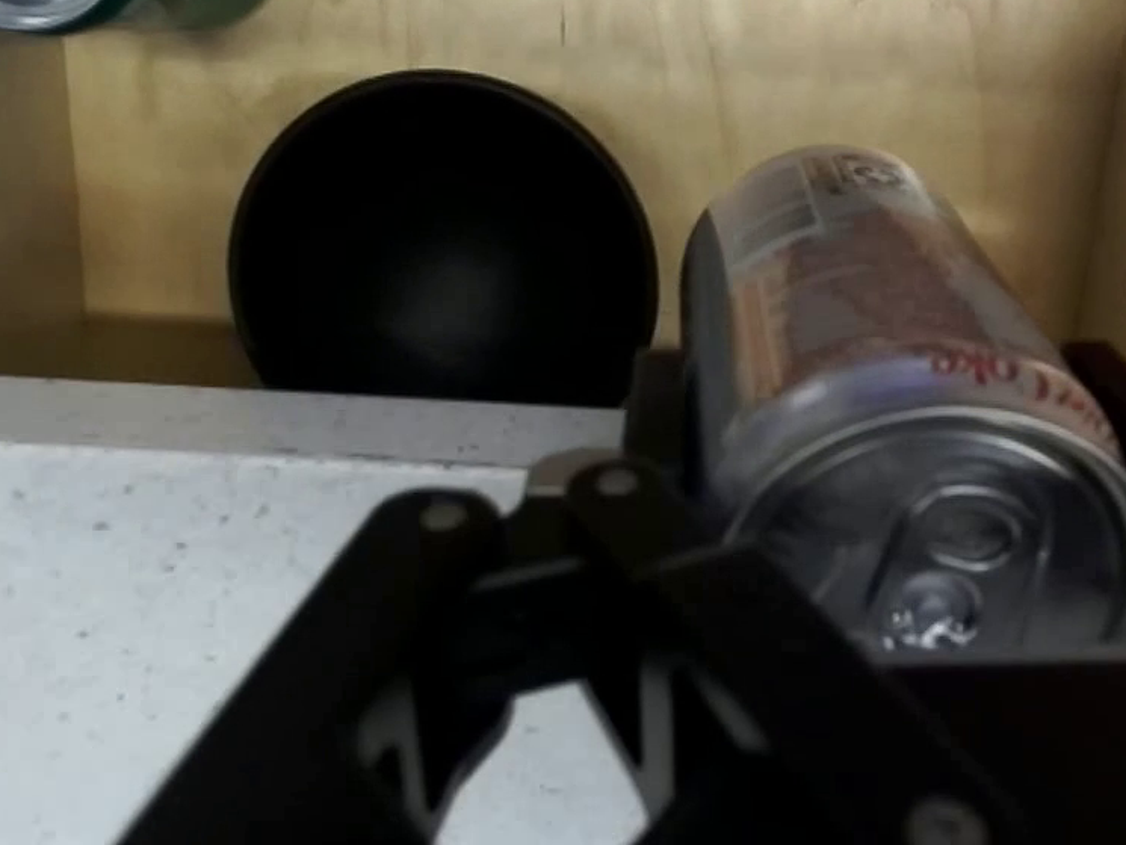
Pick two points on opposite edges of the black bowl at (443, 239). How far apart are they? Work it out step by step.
Physical size ≈ 11.8 cm
Edge pixels: (233, 222), (653, 247)
Apparent size = sqrt((653 - 233)^2 + (247 - 222)^2) = 421 px
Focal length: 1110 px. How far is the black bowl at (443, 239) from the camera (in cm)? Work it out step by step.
Distance = focal length * physical size / apparent size = 1110 * 11.8 / 421 = 31.1 cm
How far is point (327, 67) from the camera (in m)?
0.354
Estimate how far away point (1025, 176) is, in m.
0.364
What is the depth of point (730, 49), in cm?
35.3
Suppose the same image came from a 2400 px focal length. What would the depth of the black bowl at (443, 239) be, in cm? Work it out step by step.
Distance = focal length * physical size / apparent size = 2400 * 11.8 / 421 = 67.3 cm
